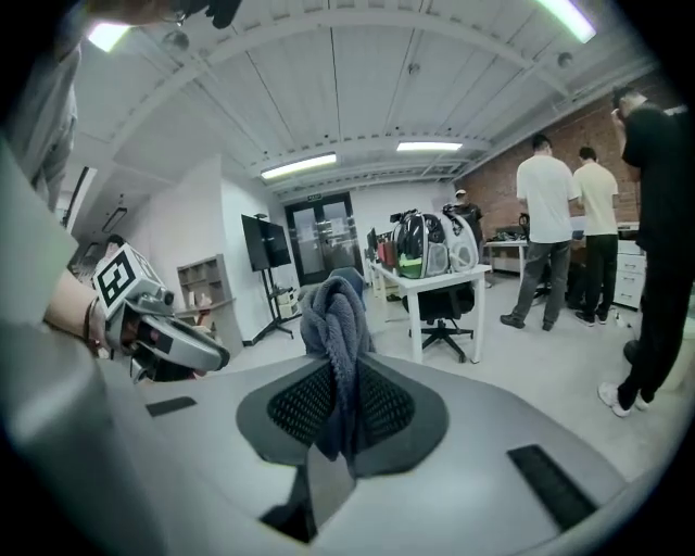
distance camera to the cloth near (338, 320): 0.10 m
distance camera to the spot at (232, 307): 1.89 m
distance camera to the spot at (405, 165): 3.22 m
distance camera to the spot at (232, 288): 1.96 m
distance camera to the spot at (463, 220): 0.89 m
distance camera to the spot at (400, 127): 2.15 m
